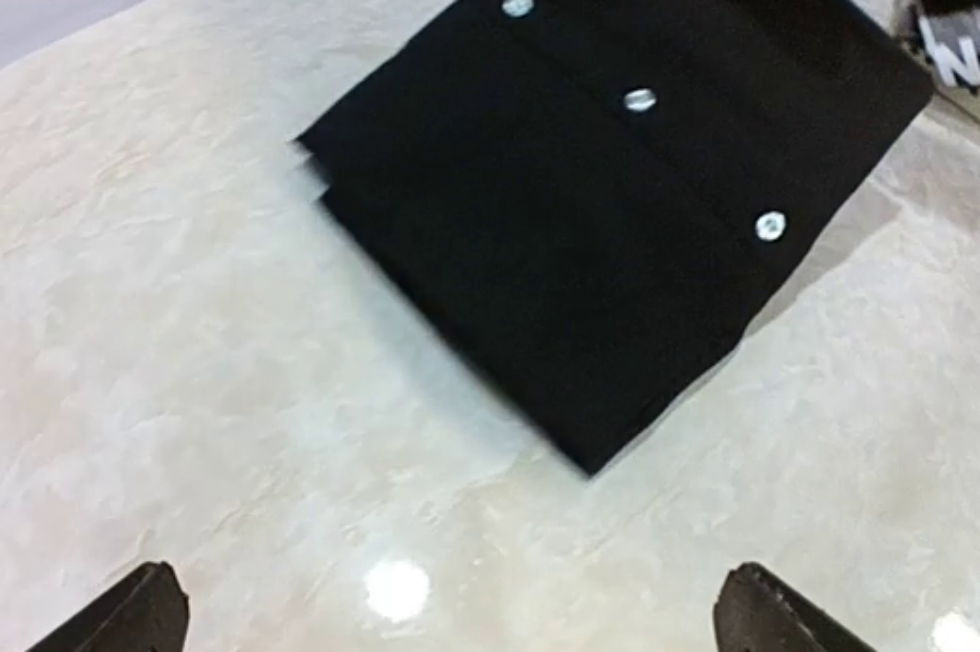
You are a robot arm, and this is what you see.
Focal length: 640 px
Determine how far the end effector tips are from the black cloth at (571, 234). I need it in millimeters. 192 millimeters
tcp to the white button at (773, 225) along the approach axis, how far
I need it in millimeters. 176 millimeters
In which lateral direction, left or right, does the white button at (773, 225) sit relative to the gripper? right
